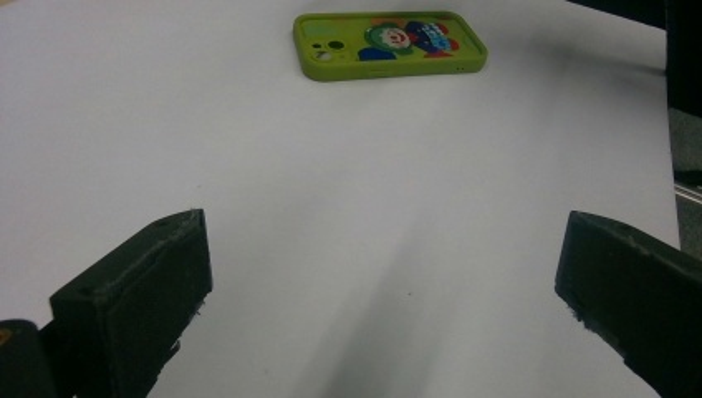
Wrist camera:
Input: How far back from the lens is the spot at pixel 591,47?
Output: Roughly 344 mm from the viewpoint.
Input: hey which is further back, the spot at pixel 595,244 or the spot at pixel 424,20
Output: The spot at pixel 424,20.
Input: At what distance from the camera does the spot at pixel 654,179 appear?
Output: I'd say 245 mm.
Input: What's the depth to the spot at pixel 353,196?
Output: Around 206 mm.
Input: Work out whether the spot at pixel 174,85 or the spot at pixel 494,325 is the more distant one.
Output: I think the spot at pixel 174,85.
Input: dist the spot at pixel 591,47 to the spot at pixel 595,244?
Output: I'd say 355 mm.
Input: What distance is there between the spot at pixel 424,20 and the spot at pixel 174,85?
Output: approx 213 mm
